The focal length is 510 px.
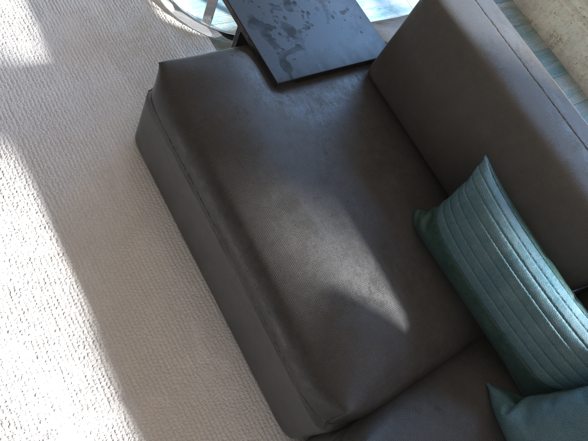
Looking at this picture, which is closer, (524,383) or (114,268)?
(524,383)

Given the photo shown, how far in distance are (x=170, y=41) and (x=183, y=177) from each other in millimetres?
689

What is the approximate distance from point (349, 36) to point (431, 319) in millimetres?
843

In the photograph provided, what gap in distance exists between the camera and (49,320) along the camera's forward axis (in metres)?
1.26

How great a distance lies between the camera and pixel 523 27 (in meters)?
2.54

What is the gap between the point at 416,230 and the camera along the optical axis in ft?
4.21

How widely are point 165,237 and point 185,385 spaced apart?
41 centimetres

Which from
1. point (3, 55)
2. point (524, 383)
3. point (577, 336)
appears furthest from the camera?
point (3, 55)

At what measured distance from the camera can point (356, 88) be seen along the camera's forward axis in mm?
1445

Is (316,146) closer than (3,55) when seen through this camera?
Yes

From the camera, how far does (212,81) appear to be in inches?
50.0

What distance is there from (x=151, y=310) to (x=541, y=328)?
3.10ft

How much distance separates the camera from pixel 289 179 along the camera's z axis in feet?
3.98

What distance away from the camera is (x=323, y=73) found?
140cm

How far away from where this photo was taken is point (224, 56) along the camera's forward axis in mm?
1325

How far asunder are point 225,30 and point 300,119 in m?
0.76

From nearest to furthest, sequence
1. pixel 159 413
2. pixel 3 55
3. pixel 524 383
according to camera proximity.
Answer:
pixel 524 383 < pixel 159 413 < pixel 3 55

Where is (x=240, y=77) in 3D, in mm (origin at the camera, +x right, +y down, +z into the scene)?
(-135, -363, 1295)

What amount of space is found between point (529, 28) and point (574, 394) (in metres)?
2.11

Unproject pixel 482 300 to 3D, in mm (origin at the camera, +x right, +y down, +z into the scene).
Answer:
(424, 180, 1144)

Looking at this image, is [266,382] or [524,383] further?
[266,382]

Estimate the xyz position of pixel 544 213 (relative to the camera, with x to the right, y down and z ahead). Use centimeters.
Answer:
(57, -2, 115)

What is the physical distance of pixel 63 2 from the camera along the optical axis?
66.1 inches
